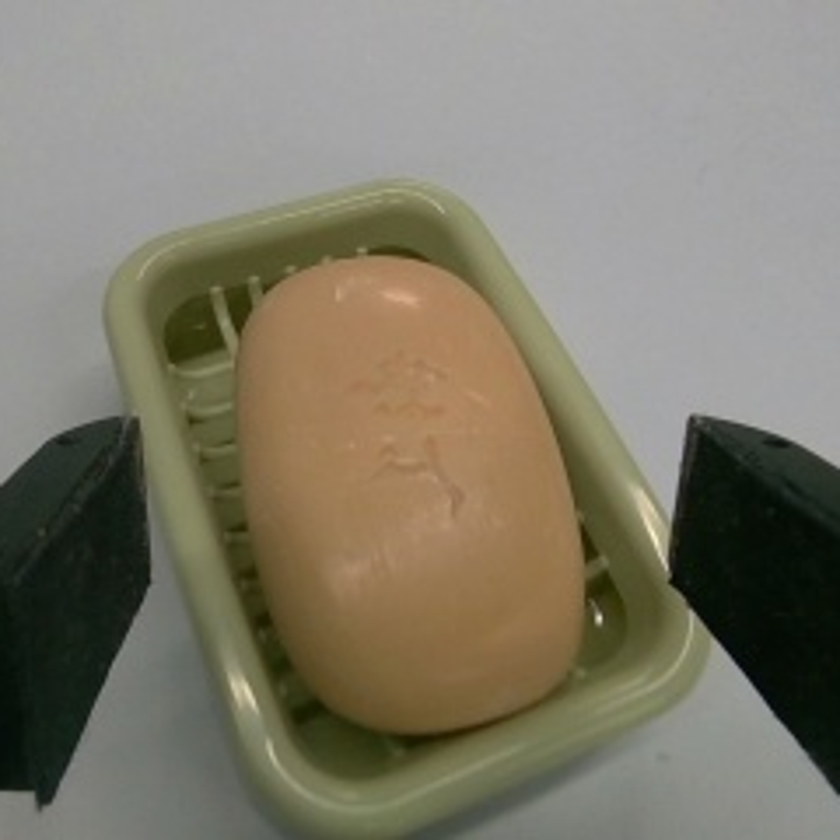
(1) The soap dish located at 358,782 won't move. To reach it, does the peach oval soap bar go up or down in the image?
[A] down [B] up
Solution: [A]
(2) Is the measured width of the peach oval soap bar below 30mm?
[A] Yes [B] No
Solution: [B]
